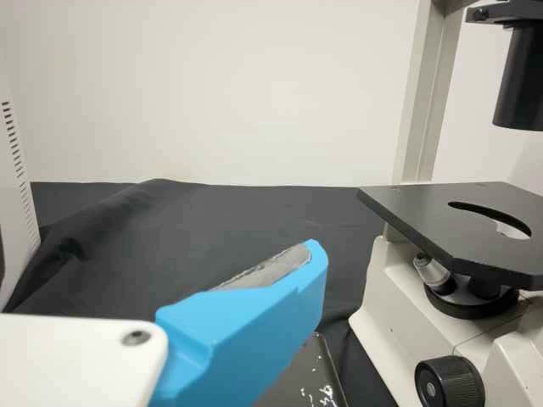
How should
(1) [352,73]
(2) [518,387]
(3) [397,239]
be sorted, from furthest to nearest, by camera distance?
(1) [352,73] → (3) [397,239] → (2) [518,387]

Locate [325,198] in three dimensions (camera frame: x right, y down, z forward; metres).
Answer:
(0.153, -0.015, 0.984)

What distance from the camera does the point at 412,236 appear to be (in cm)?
30.6

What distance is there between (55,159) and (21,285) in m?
0.705

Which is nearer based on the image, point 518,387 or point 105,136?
point 518,387

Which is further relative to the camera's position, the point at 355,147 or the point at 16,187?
the point at 355,147

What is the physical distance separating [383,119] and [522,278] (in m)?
0.878

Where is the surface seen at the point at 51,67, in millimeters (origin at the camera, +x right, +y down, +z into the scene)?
(-575, -364, 991)

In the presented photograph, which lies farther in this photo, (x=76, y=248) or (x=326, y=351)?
(x=76, y=248)

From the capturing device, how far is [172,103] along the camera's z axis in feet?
3.371

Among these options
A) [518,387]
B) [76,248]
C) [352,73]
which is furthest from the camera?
[352,73]

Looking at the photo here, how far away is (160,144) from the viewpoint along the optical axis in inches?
42.23

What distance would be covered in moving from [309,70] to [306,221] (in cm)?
43.1

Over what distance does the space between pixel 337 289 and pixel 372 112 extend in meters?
0.644

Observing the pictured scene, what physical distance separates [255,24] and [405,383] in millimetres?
869

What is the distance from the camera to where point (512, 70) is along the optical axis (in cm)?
28.4

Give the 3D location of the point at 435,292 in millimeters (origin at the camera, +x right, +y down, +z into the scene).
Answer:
(157, 84, 350)

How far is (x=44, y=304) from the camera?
49.1 cm

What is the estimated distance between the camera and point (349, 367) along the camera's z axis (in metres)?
0.422

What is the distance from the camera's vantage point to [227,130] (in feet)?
3.464

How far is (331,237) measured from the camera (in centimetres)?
75.4

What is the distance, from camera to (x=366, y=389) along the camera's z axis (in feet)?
1.285

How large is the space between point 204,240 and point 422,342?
0.465 meters
